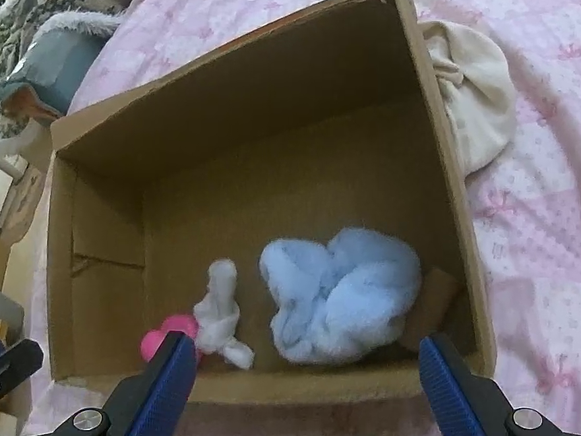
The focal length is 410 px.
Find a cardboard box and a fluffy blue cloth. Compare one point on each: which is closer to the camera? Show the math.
Cardboard box: pixel (311, 128), depth ~ 29.6 cm
Fluffy blue cloth: pixel (344, 297), depth ~ 20.2 cm
Comparison: 20.2 < 29.6
Closer to the camera: fluffy blue cloth
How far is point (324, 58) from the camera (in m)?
0.220
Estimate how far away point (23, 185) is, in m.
2.258
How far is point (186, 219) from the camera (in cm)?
33.7
